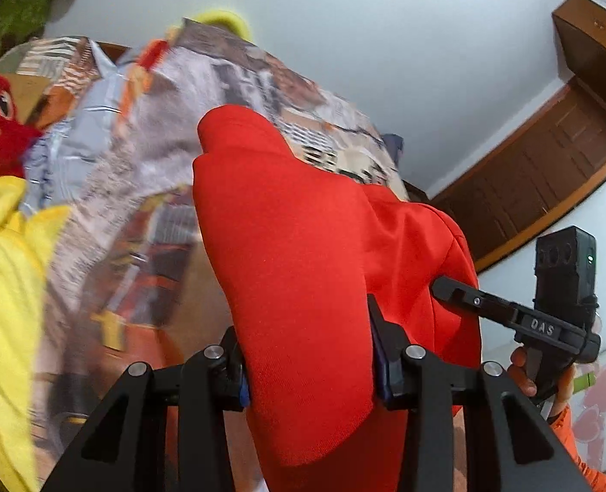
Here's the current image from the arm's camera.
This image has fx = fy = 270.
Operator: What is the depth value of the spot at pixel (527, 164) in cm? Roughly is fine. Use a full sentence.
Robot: From where the picture was taken, the spot at pixel (527, 164) is about 137 cm away.
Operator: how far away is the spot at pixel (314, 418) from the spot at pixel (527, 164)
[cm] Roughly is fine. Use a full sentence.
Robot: Measured in 3D, the distance from the spot at pixel (527, 164) to the spot at pixel (314, 418) is 223 cm.
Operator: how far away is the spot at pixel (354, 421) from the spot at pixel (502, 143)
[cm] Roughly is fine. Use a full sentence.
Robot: Going straight from the spot at pixel (502, 143) to the spot at pixel (354, 421) covers 239 cm.
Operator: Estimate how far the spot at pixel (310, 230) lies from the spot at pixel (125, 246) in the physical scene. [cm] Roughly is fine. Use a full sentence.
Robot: The straight-line distance between the spot at pixel (125, 246) and the spot at pixel (310, 230) is 28 cm.
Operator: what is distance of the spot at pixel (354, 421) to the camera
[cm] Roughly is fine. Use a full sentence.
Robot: Measured from the camera, the spot at pixel (354, 421) is 7 cm away.
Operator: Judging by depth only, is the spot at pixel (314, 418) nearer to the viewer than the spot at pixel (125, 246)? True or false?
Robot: True
